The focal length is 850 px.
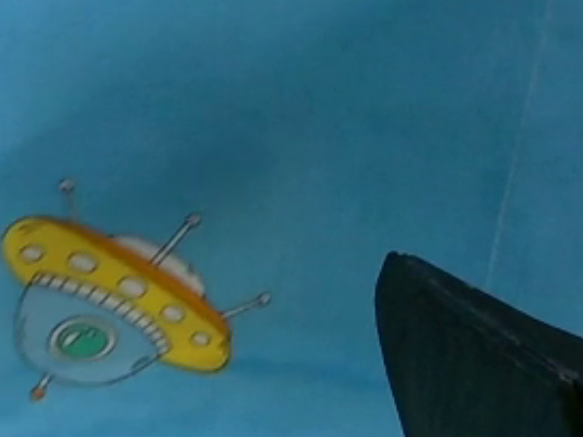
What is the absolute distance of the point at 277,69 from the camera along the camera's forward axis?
16.7cm

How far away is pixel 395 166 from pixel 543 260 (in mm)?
37

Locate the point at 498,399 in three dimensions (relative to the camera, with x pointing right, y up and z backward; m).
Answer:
(0.023, -0.021, -0.106)

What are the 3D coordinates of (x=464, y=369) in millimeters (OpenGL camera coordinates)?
(21, -19, -116)

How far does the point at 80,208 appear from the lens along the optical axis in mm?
173

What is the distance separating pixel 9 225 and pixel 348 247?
0.071 m

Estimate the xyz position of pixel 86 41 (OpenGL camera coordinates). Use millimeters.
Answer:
(-40, 35, -161)

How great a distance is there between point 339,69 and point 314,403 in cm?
7.5

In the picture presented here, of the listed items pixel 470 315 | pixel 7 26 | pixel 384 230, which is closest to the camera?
pixel 470 315

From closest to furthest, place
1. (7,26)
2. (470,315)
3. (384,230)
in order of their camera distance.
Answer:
(470,315) < (7,26) < (384,230)

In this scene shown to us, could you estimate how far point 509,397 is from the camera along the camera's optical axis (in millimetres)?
103

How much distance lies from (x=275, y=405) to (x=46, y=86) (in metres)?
0.087

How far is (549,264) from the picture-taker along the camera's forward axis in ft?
0.614

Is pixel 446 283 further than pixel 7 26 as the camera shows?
No

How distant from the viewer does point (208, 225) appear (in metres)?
0.177

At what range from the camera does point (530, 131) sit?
177mm

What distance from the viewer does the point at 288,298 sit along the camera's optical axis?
7.26 inches

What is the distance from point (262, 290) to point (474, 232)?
4.5 centimetres

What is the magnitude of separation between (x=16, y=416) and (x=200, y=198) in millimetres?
68

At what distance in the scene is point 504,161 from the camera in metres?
0.178

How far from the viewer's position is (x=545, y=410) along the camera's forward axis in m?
0.095

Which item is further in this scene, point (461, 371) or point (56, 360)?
point (56, 360)

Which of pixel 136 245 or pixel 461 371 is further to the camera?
pixel 136 245
